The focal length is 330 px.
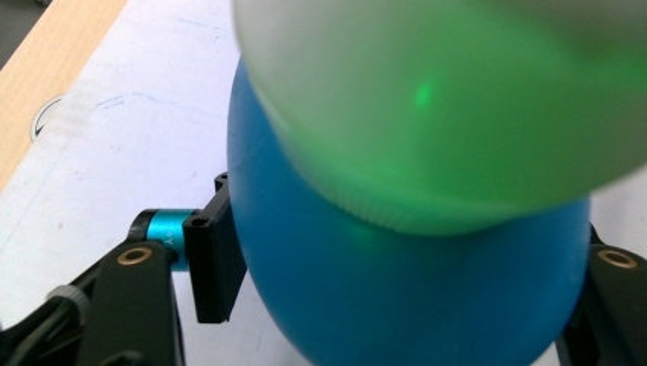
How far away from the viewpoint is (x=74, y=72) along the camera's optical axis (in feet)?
0.91

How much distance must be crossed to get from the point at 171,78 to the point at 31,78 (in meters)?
0.14

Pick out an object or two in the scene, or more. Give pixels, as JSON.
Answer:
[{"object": "cap", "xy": [458, 98]}]

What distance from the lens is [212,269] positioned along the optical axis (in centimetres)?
8.8

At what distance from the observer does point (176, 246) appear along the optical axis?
3.40 inches

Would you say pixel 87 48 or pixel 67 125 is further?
pixel 87 48

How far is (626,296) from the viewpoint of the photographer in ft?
0.20

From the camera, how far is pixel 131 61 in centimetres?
25.4

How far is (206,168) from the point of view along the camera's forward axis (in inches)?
8.73

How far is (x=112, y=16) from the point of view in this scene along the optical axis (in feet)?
0.96

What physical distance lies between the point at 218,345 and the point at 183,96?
17.0 cm

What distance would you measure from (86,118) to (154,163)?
6.9cm

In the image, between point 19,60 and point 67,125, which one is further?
point 19,60

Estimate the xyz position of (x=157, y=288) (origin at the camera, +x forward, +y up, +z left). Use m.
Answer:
(0.061, -0.020, 0.030)

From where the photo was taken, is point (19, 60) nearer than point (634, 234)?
No

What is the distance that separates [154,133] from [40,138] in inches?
3.29

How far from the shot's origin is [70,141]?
0.23 meters

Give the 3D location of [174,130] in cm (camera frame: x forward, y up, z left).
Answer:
(23.3, 3.7, 10.4)
